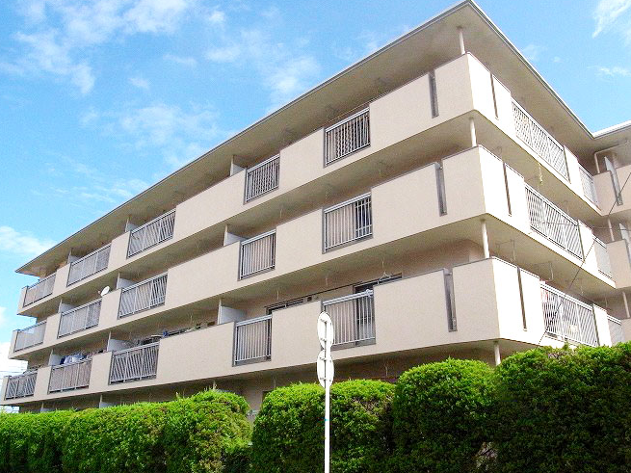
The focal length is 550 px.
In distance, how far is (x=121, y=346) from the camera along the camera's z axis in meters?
22.5

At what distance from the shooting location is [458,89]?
1156 centimetres

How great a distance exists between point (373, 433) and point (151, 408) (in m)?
6.06

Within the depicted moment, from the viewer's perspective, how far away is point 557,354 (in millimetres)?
5929

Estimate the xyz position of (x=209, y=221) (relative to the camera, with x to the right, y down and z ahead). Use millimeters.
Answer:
(-3363, -498, 17953)

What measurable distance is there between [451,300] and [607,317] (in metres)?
5.75

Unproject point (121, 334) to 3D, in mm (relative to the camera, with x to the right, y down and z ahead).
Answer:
(-7702, 3942, 22730)

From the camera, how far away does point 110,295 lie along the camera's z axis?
72.3 ft

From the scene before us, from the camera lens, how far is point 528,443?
18.8 feet

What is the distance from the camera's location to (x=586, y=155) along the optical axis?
16969mm

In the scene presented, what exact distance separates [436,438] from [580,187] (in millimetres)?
10961

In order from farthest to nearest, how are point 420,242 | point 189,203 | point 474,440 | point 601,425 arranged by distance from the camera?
point 189,203 > point 420,242 > point 474,440 > point 601,425

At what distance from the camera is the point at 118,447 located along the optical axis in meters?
11.9

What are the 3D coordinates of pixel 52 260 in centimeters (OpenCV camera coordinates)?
(-1380, 127, 3031)

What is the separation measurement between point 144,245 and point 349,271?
10.5 metres

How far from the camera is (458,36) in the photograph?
490 inches

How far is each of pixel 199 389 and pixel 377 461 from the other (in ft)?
36.5

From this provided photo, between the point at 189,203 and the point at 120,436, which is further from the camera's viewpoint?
the point at 189,203

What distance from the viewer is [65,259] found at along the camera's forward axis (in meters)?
29.7

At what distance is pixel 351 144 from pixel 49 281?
68.4 ft

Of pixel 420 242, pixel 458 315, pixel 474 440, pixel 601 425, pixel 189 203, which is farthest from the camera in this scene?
pixel 189 203

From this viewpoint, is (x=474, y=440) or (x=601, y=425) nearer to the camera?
(x=601, y=425)
